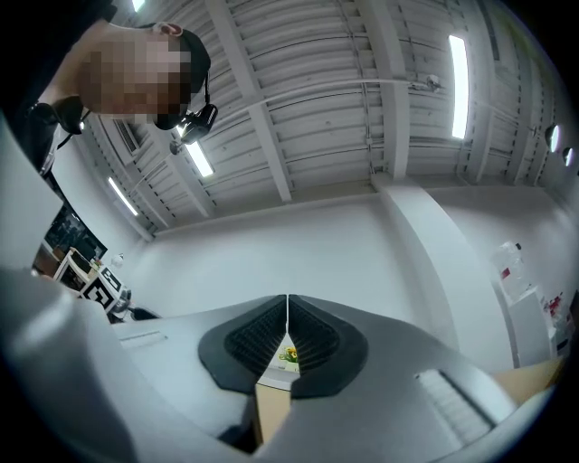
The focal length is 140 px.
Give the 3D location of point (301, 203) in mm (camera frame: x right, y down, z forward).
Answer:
(149, -347, 1785)

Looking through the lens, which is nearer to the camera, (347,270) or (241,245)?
(347,270)

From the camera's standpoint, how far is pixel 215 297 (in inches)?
53.08

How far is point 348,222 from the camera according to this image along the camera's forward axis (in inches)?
57.33

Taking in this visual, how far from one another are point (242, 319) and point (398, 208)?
1.525 metres

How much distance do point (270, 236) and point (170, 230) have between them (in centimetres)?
262.3

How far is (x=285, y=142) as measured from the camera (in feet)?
5.055

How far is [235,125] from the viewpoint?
1.387 meters

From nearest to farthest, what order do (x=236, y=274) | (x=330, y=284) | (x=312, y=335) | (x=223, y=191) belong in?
(x=312, y=335) → (x=330, y=284) → (x=236, y=274) → (x=223, y=191)

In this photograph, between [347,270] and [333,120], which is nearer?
[347,270]

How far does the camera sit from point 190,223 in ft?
7.730

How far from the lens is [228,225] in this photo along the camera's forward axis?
83.26 inches

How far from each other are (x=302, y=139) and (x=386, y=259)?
160.2cm

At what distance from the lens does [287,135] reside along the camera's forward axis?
58.14 inches

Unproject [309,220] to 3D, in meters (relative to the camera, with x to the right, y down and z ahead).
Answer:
(0.239, -0.121, 1.666)

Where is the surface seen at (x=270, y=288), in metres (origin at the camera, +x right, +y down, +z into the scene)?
(-0.187, 0.557, 1.245)

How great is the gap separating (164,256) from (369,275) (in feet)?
11.338

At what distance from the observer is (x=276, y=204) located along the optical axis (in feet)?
6.229

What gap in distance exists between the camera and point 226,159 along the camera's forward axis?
171.2 cm

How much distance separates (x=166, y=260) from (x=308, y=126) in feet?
10.765

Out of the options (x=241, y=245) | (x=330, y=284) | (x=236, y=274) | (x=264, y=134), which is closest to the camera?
(x=330, y=284)

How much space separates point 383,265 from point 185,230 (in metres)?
3.409

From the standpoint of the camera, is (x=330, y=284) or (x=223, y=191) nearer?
(x=330, y=284)
